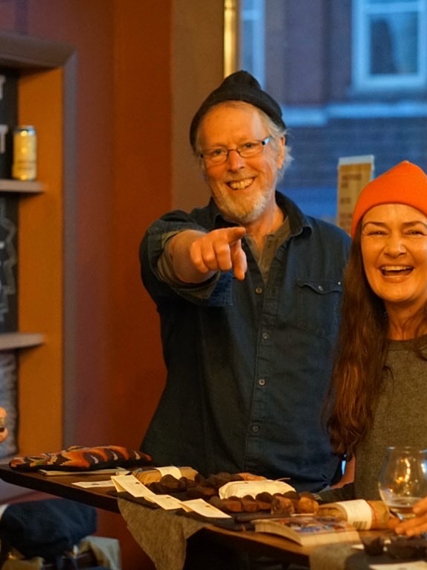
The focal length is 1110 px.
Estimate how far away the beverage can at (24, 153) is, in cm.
387.9
